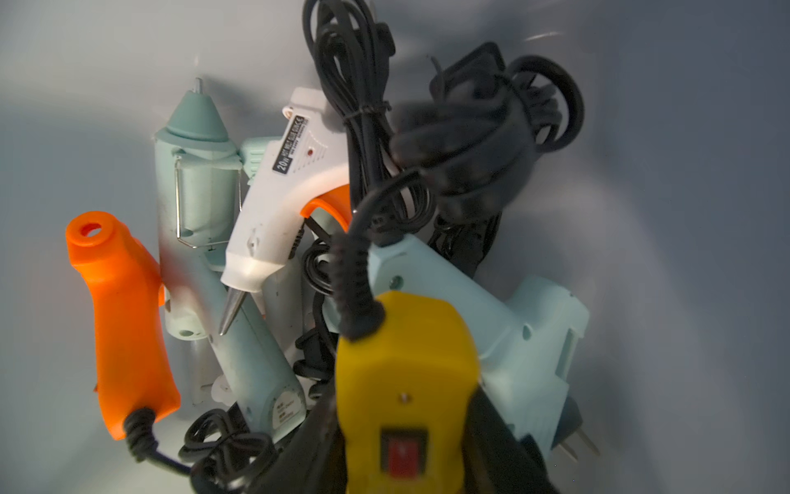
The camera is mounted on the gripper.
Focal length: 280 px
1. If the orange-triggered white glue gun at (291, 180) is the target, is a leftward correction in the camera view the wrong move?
No
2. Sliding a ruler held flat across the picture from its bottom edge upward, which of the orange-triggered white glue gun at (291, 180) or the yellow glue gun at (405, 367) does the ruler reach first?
The yellow glue gun
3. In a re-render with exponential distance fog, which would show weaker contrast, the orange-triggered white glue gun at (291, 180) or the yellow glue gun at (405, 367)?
The orange-triggered white glue gun
